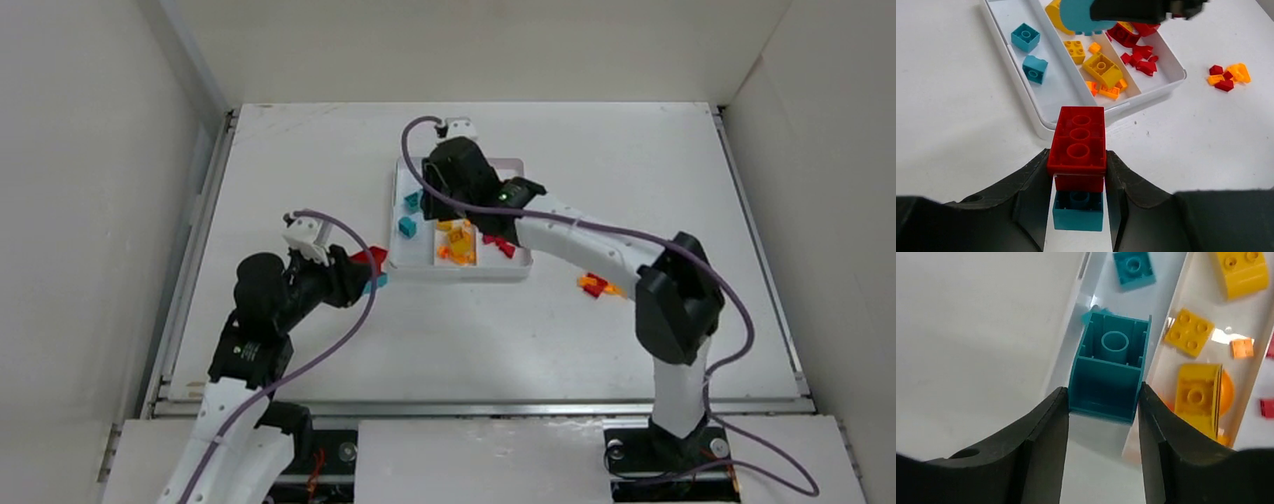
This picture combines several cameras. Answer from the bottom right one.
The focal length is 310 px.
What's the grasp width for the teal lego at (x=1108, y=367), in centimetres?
3.2 cm

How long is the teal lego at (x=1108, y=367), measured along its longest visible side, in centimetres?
5.2 cm

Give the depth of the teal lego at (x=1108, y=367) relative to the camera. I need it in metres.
0.142 m

